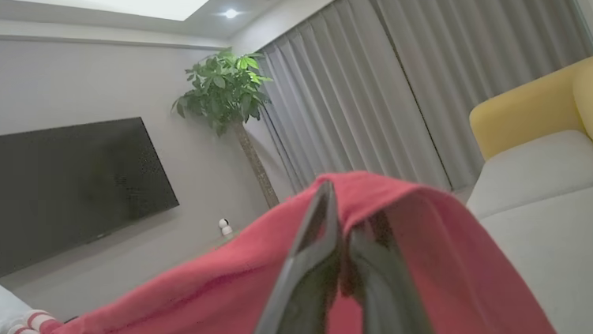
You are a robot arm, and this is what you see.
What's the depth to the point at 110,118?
293.3 cm.
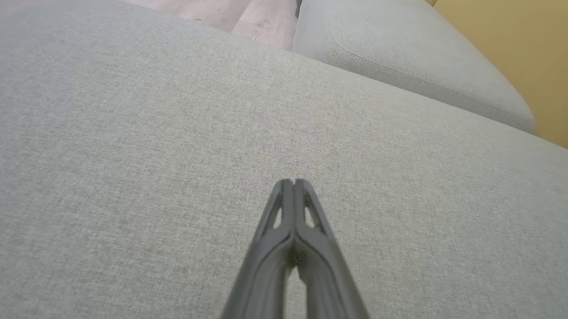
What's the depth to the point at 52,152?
18.6 cm.
